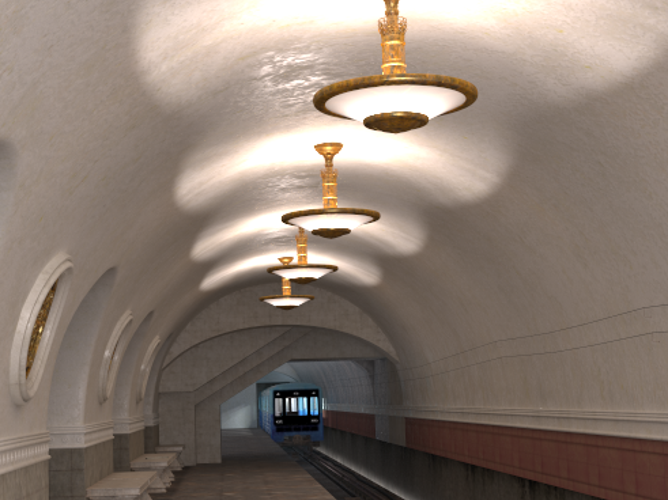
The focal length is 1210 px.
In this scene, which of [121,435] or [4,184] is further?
[121,435]

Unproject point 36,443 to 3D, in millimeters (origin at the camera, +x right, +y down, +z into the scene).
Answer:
(-2510, 1633, 10081)

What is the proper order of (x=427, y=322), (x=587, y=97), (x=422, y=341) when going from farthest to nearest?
(x=422, y=341) > (x=427, y=322) > (x=587, y=97)

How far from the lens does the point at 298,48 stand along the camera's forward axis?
8689 millimetres

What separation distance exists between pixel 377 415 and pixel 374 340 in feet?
20.8

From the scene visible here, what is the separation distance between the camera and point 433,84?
702 centimetres

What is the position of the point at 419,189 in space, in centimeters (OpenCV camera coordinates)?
(98, -69, 1382)

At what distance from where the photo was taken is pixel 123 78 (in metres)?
7.33

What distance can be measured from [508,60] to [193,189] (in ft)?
14.6

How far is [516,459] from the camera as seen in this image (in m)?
16.7

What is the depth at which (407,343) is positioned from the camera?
2440cm

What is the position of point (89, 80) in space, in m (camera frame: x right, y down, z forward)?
(-1.39, -0.96, 6.86)

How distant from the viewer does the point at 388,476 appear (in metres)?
31.1

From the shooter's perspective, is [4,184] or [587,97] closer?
[4,184]

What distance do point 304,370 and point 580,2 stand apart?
49.4 metres

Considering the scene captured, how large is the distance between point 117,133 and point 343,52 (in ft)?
6.01

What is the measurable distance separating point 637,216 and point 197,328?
56.7ft

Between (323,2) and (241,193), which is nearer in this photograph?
(323,2)

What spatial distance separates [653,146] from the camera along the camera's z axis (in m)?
8.79

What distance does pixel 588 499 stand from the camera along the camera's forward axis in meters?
13.6

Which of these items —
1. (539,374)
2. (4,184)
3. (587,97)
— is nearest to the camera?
(4,184)

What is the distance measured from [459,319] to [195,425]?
36.0 feet

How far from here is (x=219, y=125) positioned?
1017 centimetres
